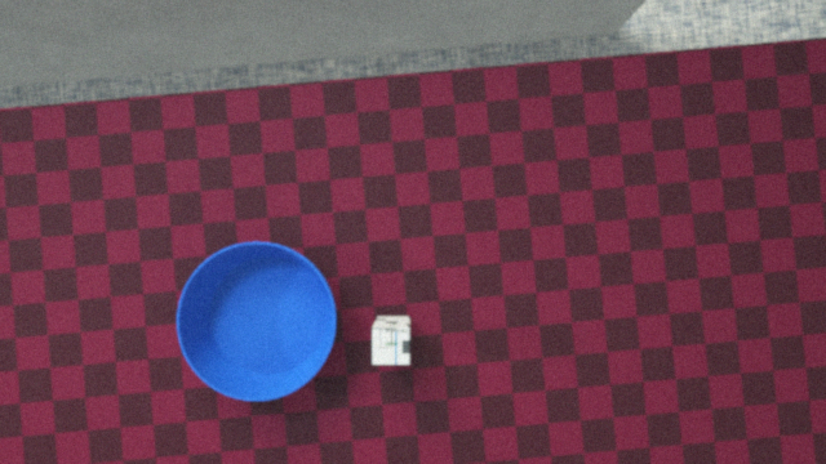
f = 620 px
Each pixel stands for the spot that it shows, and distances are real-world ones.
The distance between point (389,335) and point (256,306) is 13.9 cm.
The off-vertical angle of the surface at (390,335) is 89°.
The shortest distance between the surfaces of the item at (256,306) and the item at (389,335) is 3.1 cm.
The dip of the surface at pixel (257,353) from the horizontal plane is 0°.
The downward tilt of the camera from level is 89°.
